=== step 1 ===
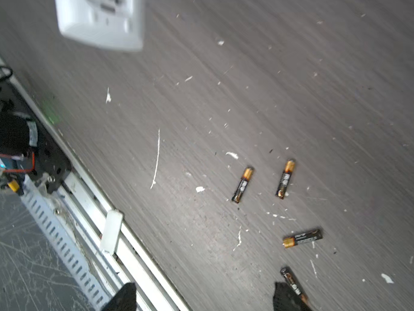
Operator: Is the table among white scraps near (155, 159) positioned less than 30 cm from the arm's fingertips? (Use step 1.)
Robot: yes
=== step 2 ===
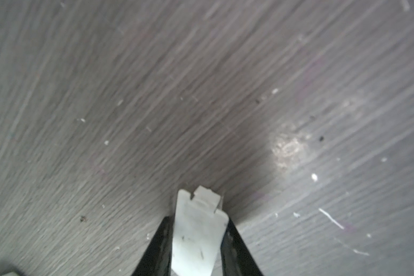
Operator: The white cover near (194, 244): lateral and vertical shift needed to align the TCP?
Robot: left: 0.1 cm, then down: 0.8 cm
